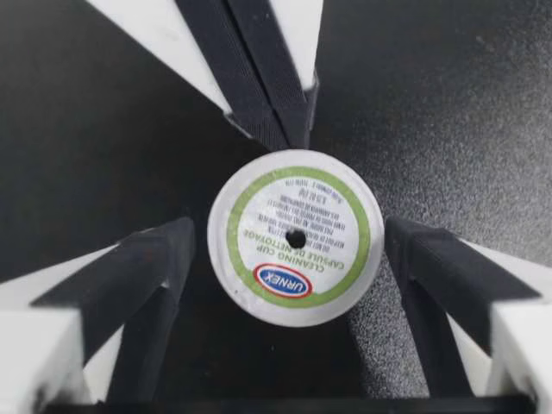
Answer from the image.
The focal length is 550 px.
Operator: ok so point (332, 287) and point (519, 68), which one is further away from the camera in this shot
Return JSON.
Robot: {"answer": "point (519, 68)"}
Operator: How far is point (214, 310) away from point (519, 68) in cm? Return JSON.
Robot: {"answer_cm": 14.5}
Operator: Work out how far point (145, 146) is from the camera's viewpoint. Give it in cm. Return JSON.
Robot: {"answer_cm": 20.3}
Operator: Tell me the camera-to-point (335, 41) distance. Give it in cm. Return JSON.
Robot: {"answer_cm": 21.2}
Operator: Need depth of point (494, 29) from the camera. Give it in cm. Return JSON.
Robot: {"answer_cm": 21.3}
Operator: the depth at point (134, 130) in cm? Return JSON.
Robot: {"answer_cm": 20.4}
